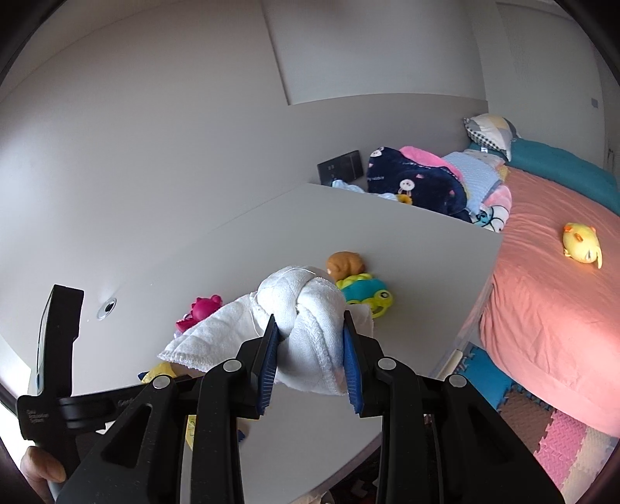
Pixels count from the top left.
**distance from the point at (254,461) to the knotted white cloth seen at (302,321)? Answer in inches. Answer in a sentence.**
Measured in 3D, the distance from the point at (254,461) to the knotted white cloth seen at (302,321) is 5.7 inches.

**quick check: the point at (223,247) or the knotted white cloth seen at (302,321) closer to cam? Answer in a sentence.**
Comparing how far the point at (223,247) and the knotted white cloth seen at (302,321) are from the camera, the nearer is the knotted white cloth seen at (302,321).

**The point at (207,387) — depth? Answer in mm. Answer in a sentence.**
The point at (207,387) is at a depth of 64 millimetres.

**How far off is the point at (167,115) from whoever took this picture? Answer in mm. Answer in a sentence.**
The point at (167,115) has a depth from the camera of 343 millimetres.

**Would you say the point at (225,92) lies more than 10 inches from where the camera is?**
Yes.

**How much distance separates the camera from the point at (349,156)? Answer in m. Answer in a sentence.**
Relative to the camera, the point at (349,156) sits at a depth of 0.670 metres.

